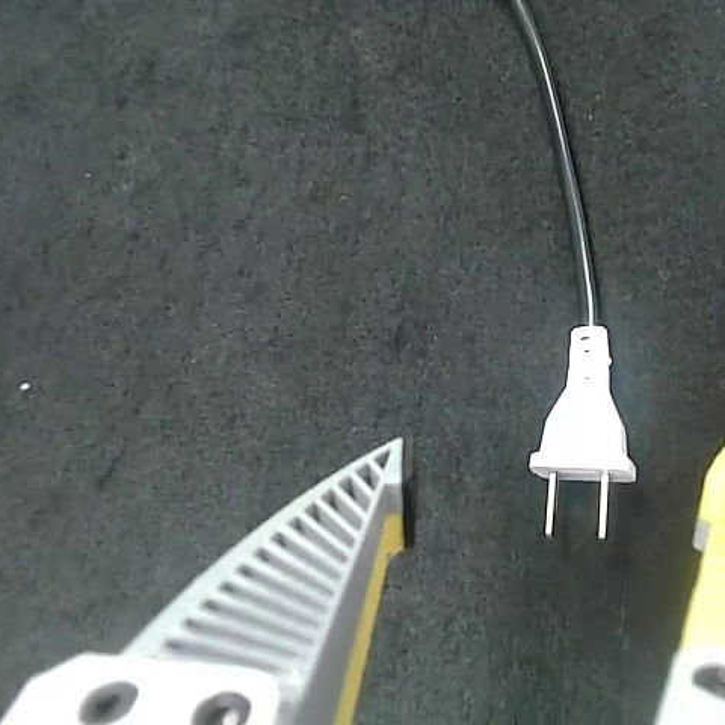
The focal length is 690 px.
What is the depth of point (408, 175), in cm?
19.6
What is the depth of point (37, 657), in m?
0.175
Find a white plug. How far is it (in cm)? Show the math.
Pixel: (585, 434)
Opposite edges: (541, 443), (623, 426)
Apparent size = sqrt((623 - 541)**2 + (443 - 426)**2) = 84 px
Real size ~ 2.0 cm
Depth = focal length * real size / apparent size = 690 * 2.0 / 84 = 16.4 cm
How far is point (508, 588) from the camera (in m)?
0.171
